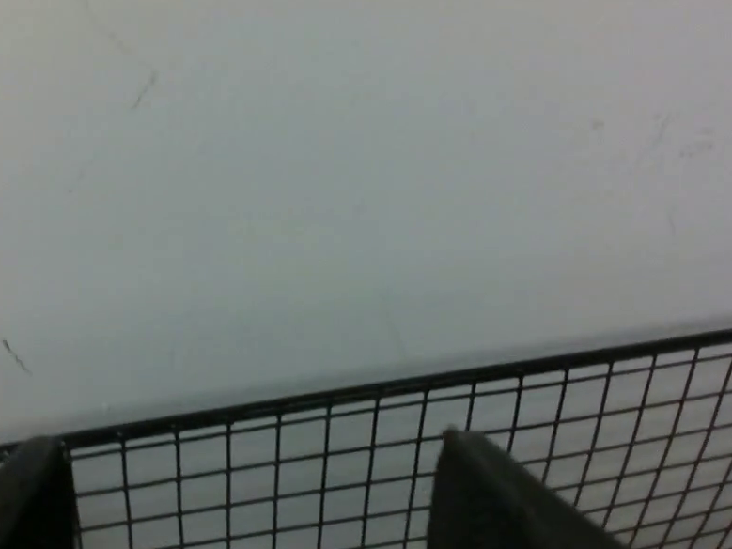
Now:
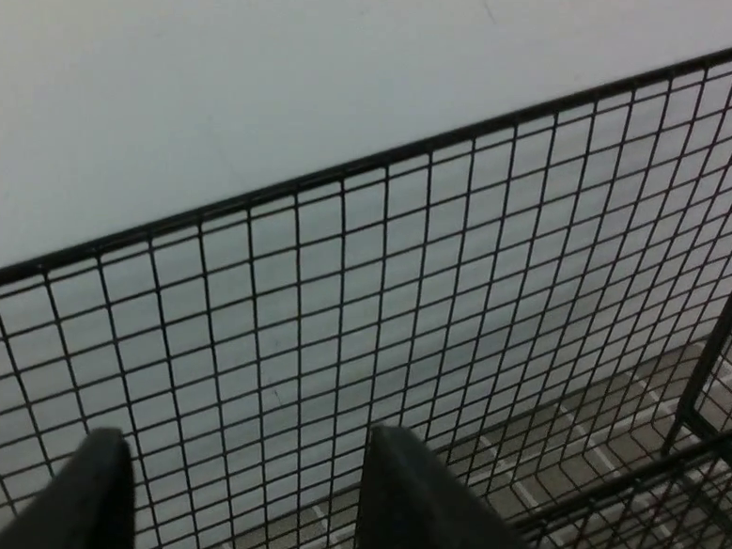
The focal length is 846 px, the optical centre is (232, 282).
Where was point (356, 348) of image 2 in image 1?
hidden
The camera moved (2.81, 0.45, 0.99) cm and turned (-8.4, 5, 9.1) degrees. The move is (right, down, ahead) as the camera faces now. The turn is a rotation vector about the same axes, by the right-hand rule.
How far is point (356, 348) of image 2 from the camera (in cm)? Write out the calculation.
Same point in image 1: hidden, so can't triangulate
Depth ≈ 35.0 cm
